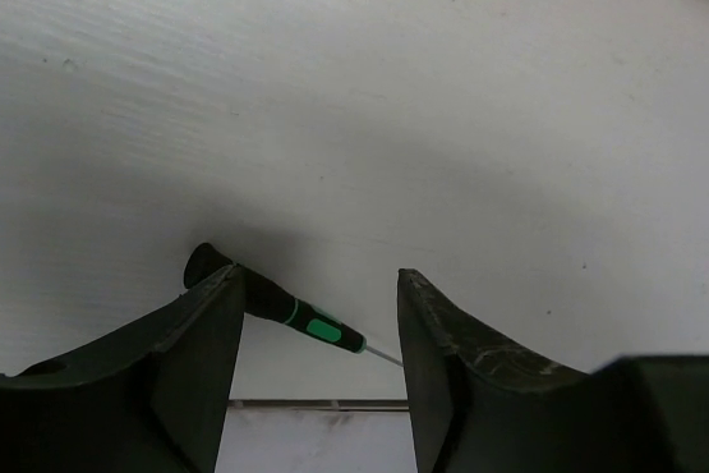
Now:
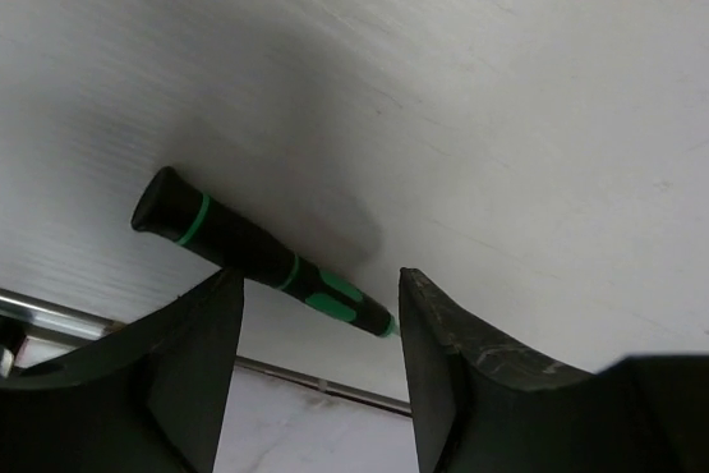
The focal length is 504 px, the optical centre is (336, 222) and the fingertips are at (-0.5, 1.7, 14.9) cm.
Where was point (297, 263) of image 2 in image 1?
[297, 304]
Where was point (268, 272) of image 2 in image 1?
[277, 312]
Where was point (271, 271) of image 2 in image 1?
[278, 311]
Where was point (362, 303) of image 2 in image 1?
[342, 327]
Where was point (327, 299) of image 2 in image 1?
[320, 324]
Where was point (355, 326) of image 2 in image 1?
[339, 347]
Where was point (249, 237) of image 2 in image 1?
[261, 289]
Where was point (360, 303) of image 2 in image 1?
[342, 326]
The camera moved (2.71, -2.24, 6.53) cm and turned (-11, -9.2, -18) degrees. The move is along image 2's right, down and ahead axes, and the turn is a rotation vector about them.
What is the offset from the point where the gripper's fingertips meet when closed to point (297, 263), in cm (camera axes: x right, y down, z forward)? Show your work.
Same point in image 1: (297, 304)
Lens distortion: small
Corrected for the turn = (297, 304) rotated by (11, 9.2, 18) degrees = (369, 205)
Shift in x = 369 - 297 = 72 px
Pixels from centre = 369 - 336 = 33 px
Depth = (focal length · move right - pixels from centre · move ahead) / shift = (504 · 2.71 - 33 · 6.53) / 72 = (1365.84 - 215.49) / 72 = 1150.35 / 72 = 16.0 cm
Right of the camera = (x - centre x) · depth / focal length = (297 - 336) · 16.0 / 504 = -1.2 cm
Down from the camera = (y - centre y) · depth / focal length = (263 - 222) · 16.0 / 504 = 1.3 cm
Offset = (right, down, depth) - fingertips = (-1.2, 1.3, 16.0) - (-0.5, 1.7, 14.9) = (-0.7, -0.4, 1.1) cm
Between the fingers? maybe
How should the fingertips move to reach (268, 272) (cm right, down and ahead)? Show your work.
Same point in image 1: (277, 312)
Lens distortion: small
Corrected for the turn = (277, 312) rotated by (11, 9.2, 18) degrees = (348, 206)
Shift in x = 348 - 268 = 80 px
Pixels from centre = 348 - 336 = 12 px
Depth = (focal length · move right - pixels from centre · move ahead) / shift = (504 · 2.71 - 12 · 6.53) / 80 = (1365.84 - 78.36) / 80 = 1287.48 / 80 = 16.1 cm
Right of the camera = (x - centre x) · depth / focal length = (268 - 336) · 16.1 / 504 = -2.2 cm
Down from the camera = (y - centre y) · depth / focal length = (272 - 222) · 16.1 / 504 = 1.6 cm
Offset = (right, down, depth) - fingertips = (-2.2, 1.6, 16.1) - (-0.5, 1.7, 14.9) = (-1.7, -0.1, 1.2) cm
Between the fingers? maybe
